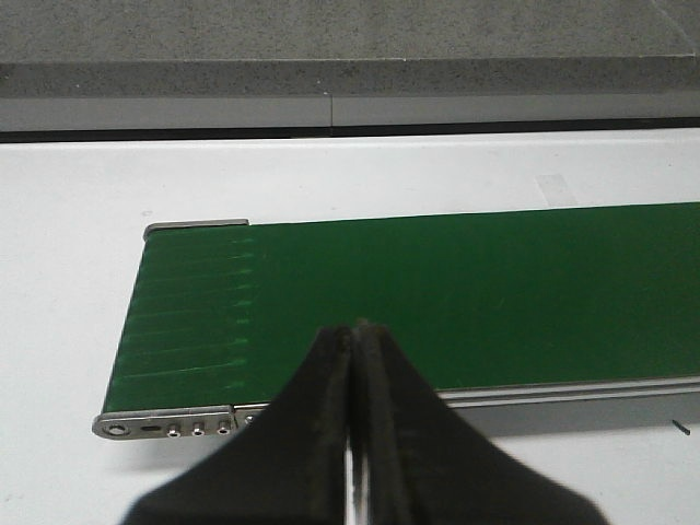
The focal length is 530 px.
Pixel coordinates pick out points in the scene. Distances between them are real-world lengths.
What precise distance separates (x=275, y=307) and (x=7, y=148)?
1.367 ft

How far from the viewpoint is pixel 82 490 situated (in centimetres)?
34.8

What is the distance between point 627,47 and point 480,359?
39.9cm

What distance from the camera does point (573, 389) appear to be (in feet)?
1.072

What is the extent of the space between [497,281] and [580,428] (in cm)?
11.7

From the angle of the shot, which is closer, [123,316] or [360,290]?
[360,290]

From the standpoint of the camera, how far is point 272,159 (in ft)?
1.899

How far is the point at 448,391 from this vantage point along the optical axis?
12.69 inches

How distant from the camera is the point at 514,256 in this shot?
39.5 cm

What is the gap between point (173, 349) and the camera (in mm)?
342

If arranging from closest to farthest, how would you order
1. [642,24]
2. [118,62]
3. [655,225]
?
[655,225], [118,62], [642,24]

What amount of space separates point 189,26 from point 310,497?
0.601m

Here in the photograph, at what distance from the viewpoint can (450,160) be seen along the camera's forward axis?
0.579 m

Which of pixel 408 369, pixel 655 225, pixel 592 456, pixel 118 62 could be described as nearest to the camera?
pixel 408 369

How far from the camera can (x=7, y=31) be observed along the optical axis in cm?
56.8

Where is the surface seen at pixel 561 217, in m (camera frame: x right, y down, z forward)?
(0.165, -0.017, 0.423)

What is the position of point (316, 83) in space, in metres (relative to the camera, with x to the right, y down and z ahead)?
(-0.035, -0.159, 0.554)

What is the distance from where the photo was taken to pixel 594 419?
0.383 metres

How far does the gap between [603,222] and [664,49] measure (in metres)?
0.252

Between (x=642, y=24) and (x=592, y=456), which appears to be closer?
(x=592, y=456)

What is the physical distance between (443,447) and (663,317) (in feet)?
1.137

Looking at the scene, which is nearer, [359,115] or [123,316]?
[123,316]

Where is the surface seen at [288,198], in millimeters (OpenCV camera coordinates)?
(-63, -40, 537)
